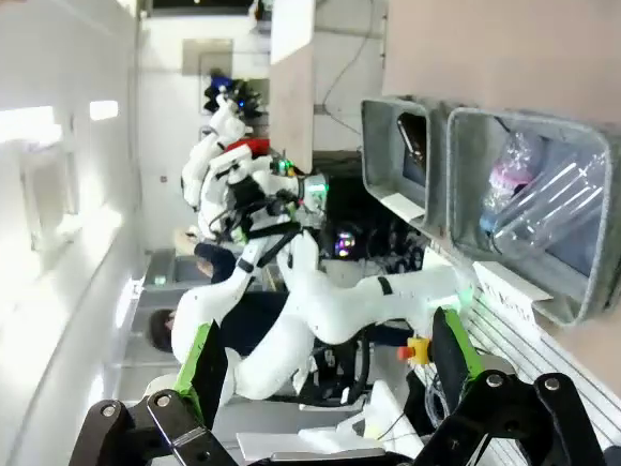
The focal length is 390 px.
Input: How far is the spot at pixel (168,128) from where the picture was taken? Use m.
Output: 5.07 meters.
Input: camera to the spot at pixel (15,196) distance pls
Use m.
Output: 2.12 meters.
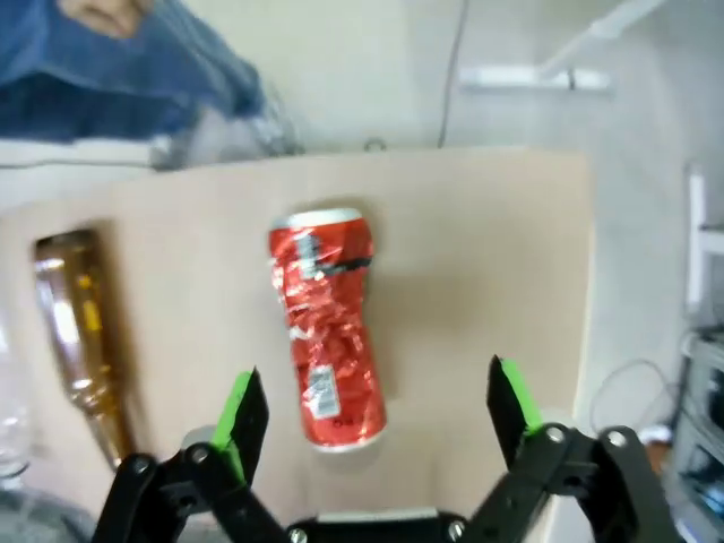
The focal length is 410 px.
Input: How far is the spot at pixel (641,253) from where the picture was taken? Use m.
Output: 1.05 meters.
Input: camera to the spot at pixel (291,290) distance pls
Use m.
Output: 0.20 meters.
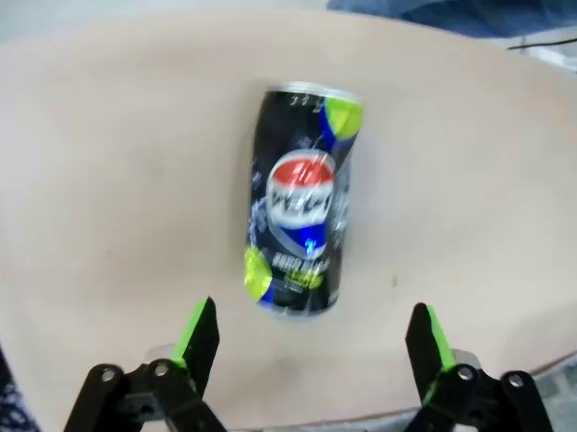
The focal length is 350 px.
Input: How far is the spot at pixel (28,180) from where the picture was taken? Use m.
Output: 0.18 meters.
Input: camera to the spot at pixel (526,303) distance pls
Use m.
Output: 0.26 meters.
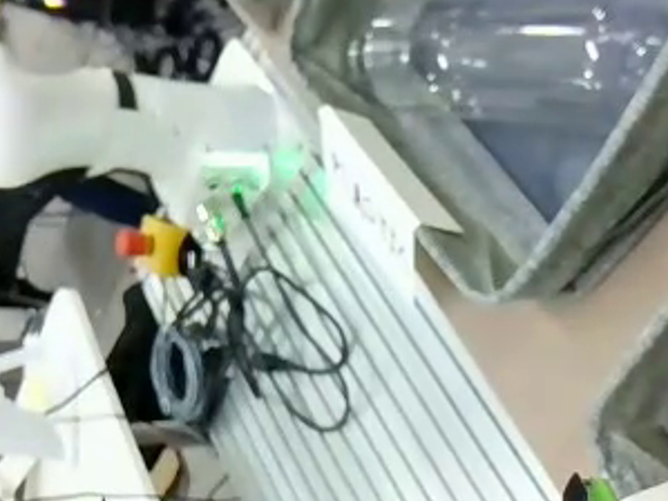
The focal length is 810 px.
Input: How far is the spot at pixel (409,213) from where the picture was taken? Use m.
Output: 0.51 meters.
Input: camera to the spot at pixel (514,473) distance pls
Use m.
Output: 0.71 meters.
